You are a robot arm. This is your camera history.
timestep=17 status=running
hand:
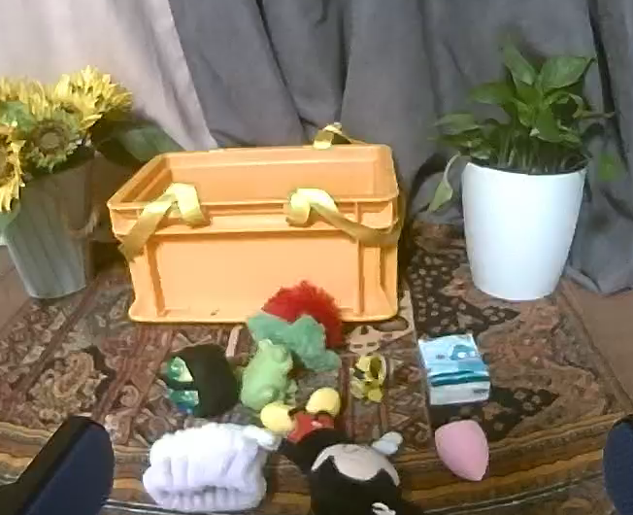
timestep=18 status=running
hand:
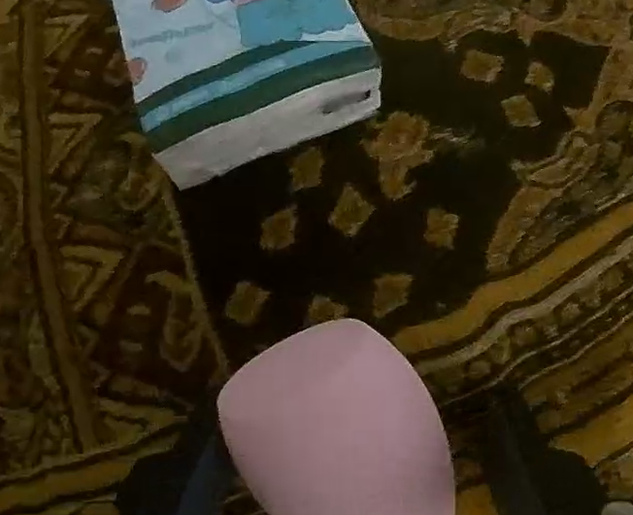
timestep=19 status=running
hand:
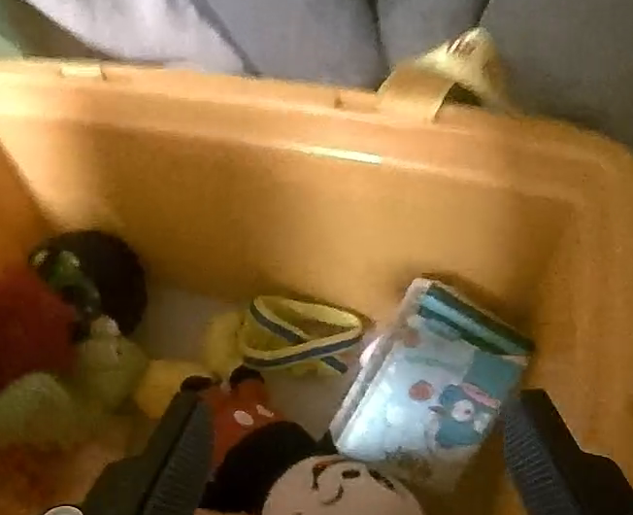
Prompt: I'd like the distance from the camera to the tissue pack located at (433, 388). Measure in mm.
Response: 213 mm

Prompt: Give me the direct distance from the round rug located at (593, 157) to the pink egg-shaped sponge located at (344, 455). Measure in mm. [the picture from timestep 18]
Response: 94 mm

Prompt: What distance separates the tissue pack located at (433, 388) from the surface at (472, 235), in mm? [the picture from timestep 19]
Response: 58 mm

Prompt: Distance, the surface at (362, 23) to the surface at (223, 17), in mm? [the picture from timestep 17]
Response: 171 mm

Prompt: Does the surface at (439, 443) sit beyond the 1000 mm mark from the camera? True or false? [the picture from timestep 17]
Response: False

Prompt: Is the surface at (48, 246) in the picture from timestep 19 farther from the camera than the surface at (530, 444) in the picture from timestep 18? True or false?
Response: True

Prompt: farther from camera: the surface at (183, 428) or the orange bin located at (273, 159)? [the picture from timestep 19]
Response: The orange bin located at (273, 159)

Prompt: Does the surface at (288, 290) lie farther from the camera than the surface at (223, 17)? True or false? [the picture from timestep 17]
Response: False

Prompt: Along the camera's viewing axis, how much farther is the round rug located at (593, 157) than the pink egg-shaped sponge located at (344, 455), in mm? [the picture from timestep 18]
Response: 37 mm

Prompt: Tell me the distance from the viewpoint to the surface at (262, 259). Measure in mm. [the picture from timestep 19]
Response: 263 mm

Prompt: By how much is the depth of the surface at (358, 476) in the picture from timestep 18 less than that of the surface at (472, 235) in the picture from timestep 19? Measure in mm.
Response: 115 mm

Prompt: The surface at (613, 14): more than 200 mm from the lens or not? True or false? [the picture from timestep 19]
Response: False

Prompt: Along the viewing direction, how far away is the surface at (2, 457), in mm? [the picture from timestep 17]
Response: 451 mm

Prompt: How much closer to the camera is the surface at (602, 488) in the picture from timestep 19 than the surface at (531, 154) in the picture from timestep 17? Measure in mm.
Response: 503 mm

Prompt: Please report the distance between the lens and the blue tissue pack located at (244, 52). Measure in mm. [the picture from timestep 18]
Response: 120 mm

